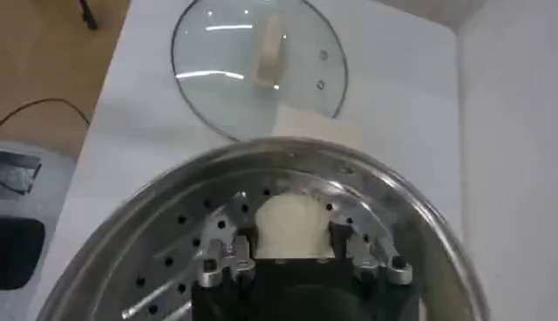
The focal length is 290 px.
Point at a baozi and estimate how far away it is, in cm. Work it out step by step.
Location: (288, 226)
Edge pixels: (257, 227), (329, 225)
Size in the image = √((329 - 257)² + (227 - 225)²) = 72 px
True size ≈ 4.8 cm
Distance = focal length · true size / size in the image = 290 · 4.8 / 72 = 19.3 cm
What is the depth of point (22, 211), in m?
0.732
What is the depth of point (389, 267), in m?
0.129
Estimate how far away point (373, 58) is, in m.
0.519
